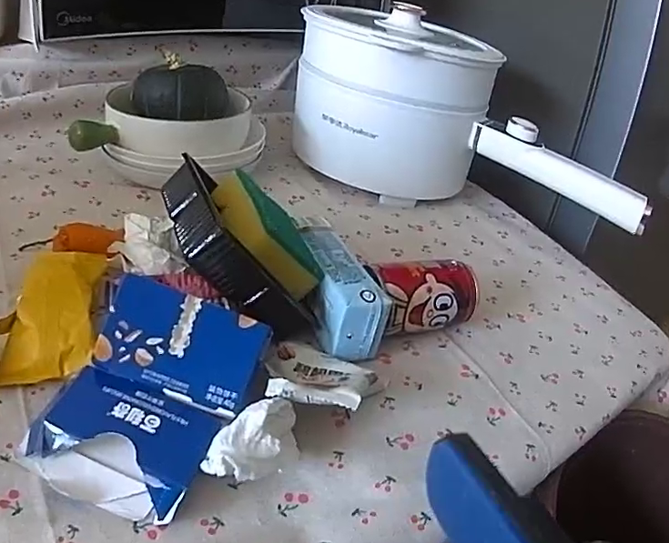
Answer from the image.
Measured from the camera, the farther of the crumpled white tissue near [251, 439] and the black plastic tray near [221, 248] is the black plastic tray.
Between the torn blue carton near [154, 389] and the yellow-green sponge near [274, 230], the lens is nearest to the torn blue carton.
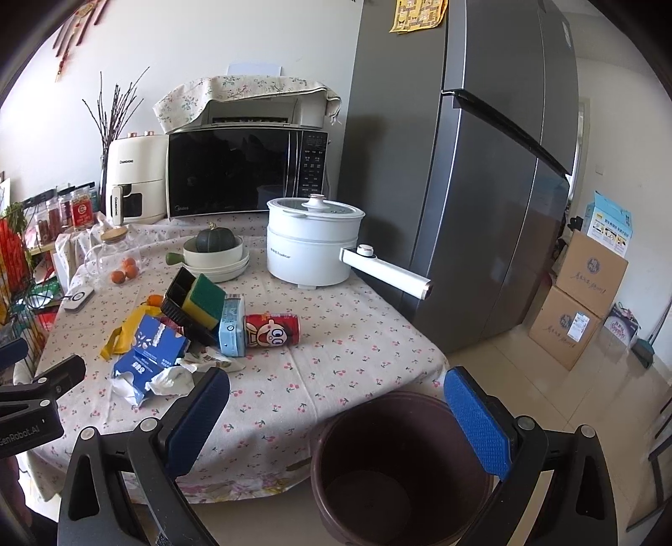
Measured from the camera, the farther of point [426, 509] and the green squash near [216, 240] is the green squash near [216, 240].
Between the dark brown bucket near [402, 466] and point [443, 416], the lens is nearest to point [443, 416].
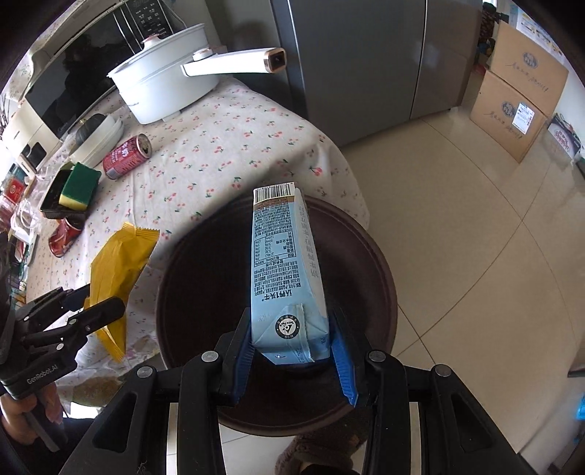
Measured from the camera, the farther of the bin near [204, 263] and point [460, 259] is point [460, 259].
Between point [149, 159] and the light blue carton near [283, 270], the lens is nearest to the light blue carton near [283, 270].
